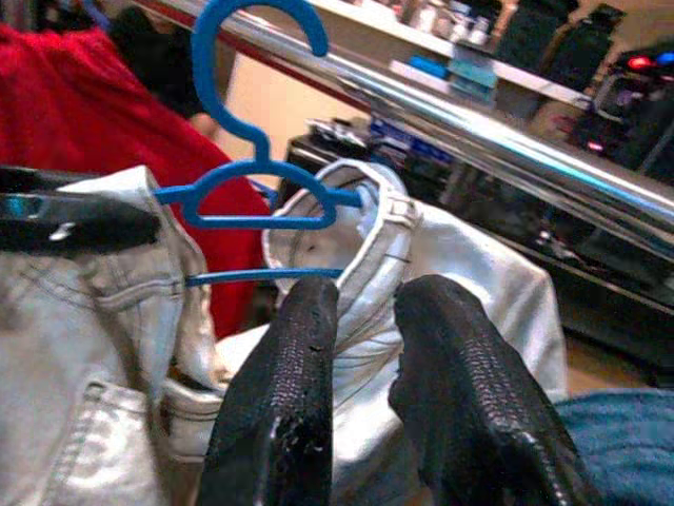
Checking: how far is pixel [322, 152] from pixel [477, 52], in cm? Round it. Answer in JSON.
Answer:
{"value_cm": 58}
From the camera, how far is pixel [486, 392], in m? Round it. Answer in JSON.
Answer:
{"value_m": 0.06}
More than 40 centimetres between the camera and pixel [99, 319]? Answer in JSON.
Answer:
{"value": false}
